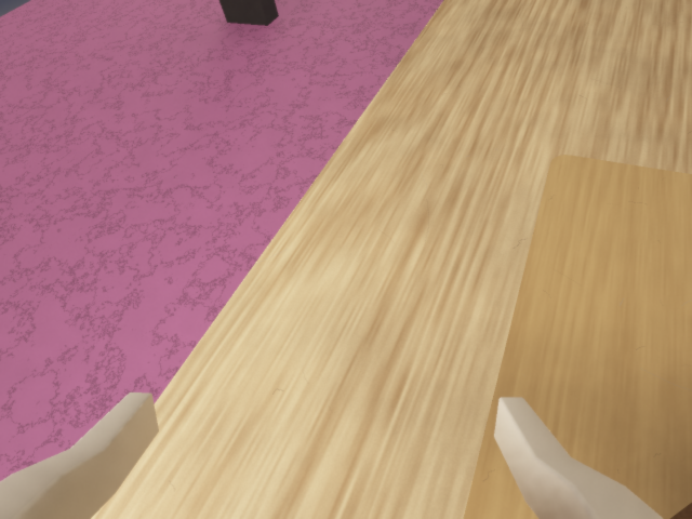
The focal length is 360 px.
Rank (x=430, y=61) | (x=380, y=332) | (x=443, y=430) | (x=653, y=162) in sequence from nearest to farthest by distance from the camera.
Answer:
(x=443, y=430) → (x=380, y=332) → (x=653, y=162) → (x=430, y=61)

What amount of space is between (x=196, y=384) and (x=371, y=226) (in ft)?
0.446

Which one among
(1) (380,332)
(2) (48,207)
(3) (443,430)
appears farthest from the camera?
(2) (48,207)

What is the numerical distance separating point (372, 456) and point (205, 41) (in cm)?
267.5

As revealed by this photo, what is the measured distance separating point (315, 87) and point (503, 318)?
181.8 cm

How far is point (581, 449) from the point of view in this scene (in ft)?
0.495

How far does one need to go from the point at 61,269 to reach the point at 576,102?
160.7 centimetres

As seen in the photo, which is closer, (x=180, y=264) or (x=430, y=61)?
(x=430, y=61)

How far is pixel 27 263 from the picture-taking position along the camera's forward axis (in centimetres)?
136.6

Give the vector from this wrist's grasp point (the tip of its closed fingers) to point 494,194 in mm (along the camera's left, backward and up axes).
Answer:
(-103, -123, 90)

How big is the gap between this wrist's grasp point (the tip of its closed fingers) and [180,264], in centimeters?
127.3

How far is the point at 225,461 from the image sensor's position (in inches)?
6.63

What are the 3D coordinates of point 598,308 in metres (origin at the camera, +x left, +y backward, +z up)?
(-0.127, -0.183, -0.025)

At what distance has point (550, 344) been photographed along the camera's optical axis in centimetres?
17.6

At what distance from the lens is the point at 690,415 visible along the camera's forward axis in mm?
152

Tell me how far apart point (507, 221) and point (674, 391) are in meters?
0.112

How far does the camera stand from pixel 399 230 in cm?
22.9

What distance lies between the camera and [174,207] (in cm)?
142.4

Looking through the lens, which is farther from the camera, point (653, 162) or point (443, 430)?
point (653, 162)

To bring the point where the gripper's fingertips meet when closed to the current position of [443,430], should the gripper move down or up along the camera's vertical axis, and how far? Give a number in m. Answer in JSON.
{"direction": "down", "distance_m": 0.028}

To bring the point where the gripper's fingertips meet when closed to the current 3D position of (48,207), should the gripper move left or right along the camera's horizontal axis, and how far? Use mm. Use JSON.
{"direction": "left", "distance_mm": 1255}

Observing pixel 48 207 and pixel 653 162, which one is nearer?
pixel 653 162

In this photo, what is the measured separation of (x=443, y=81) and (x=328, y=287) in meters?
0.219

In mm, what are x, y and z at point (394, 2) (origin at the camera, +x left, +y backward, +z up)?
(-287, -2168, 1530)

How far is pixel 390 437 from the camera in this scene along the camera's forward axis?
0.538ft

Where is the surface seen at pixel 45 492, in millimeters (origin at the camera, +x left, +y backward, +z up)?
(64, -78, -50)

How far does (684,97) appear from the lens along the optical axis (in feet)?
0.851
